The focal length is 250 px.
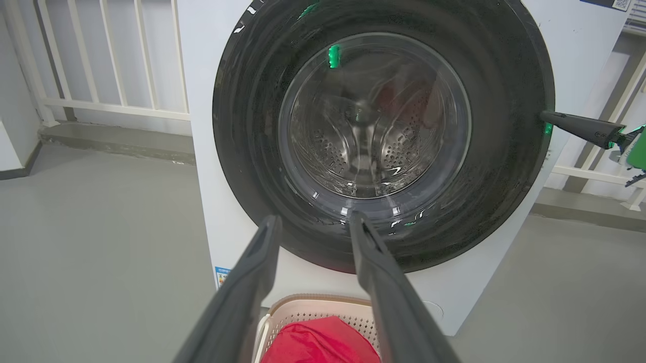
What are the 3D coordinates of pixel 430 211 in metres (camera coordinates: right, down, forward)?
(0.175, 0.059, 0.396)

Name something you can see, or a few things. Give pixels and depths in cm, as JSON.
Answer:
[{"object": "white railing", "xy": [112, 50], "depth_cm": 108.1}, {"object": "door", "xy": [242, 125], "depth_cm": 36.2}]

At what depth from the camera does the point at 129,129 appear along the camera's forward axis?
53.24 inches

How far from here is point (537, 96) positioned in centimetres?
28.3

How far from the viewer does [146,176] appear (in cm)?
110.3

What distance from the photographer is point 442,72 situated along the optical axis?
0.322 metres

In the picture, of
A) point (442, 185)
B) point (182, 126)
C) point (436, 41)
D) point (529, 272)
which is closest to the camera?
point (436, 41)

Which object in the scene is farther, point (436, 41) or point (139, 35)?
point (139, 35)

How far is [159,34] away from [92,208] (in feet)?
2.623

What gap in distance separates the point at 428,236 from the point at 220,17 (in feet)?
1.463

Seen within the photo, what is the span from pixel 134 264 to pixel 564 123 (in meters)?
0.933

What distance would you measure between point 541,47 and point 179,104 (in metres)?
1.377

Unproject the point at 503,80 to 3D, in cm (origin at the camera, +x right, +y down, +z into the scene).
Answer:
(22.0, -11.6, 29.0)

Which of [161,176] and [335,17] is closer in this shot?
[335,17]

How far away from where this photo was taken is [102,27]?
106.2 centimetres

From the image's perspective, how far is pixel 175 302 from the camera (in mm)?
576

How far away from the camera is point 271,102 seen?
1.188 feet

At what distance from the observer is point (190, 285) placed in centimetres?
62.6
